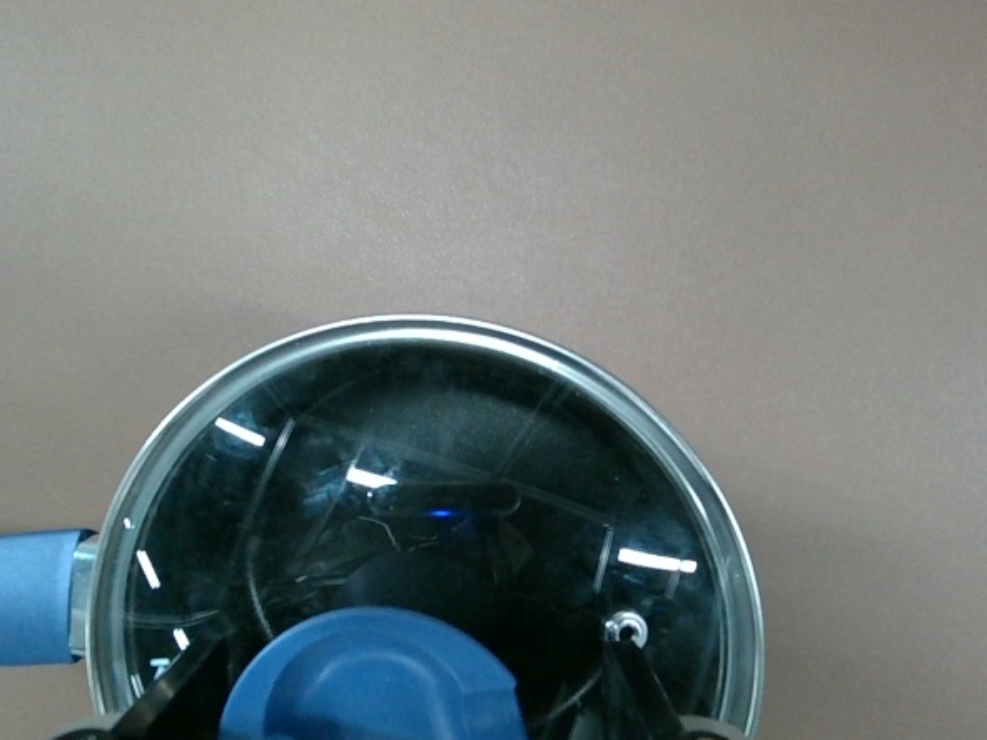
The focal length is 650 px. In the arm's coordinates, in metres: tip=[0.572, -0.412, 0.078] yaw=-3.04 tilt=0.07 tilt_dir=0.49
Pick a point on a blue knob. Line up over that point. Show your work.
Blue knob: at (379, 702)
Going straight down, the gripper lands at: (417, 652)
Offset right in the picture: about -0.002 m
Offset up in the picture: about 0.010 m (measured in the arm's xy plane; from this camera angle, the point appears below the landing spot)
Picture right, in the arm's axes = (cos(yaw), sin(yaw)) = (cos(-3.04), sin(-3.04)) = (-0.995, -0.101)
Picture up, in the arm's axes = (-sin(yaw), cos(yaw)) = (0.101, -0.995)
Move = offset right * picture right + offset up * picture up = -0.002 * (-0.995, -0.101) + 0.010 * (0.101, -0.995) = (0.003, -0.010) m
New position = tip + move = (0.572, -0.412) + (0.003, -0.010) = (0.575, -0.422) m
Length of the move = sqrt(0.003^2 + (-0.010)^2) = 0.010 m
Lined up to begin with (within 0.02 m)? 0.010 < 0.02, so yes
